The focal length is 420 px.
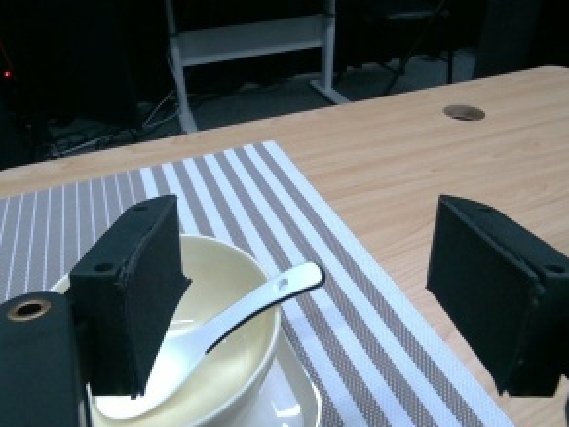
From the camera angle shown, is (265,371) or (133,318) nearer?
(133,318)

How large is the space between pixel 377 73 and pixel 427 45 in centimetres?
34.2

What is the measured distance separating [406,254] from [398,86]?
209.4 centimetres

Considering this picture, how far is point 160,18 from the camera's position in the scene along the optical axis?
6.306 feet

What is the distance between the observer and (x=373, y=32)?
2.352m

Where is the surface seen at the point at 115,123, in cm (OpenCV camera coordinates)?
(-73.5, -39.0, 182.4)

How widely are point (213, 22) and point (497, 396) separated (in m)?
2.122

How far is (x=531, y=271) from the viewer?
73 mm

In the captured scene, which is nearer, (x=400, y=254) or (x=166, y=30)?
(x=400, y=254)

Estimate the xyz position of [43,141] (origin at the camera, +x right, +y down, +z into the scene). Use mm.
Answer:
(-1028, -308, 1774)

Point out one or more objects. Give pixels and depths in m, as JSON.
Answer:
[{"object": "white metal stand", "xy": [250, 39], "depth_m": 1.973}]

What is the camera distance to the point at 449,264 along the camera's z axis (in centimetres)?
9.9

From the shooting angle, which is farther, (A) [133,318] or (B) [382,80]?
(B) [382,80]

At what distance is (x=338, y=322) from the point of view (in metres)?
0.278

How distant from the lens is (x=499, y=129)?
1.620 feet

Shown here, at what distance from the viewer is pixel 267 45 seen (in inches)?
79.32

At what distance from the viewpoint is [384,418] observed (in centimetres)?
22.7

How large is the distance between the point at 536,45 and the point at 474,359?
151.9cm
